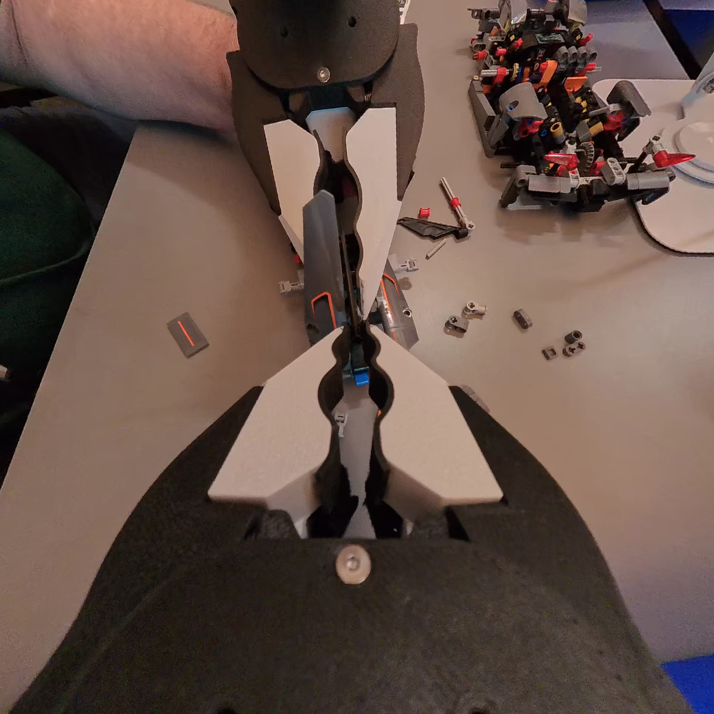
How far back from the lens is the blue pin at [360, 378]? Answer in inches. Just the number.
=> 6.8
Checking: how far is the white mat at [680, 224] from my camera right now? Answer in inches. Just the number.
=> 10.0
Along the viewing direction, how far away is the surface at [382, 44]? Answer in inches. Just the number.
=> 5.2
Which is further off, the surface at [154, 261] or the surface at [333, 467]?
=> surface at [154, 261]
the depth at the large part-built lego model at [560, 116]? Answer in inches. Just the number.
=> 10.4
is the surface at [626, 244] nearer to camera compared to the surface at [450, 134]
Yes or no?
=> yes
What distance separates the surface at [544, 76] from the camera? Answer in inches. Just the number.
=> 10.2
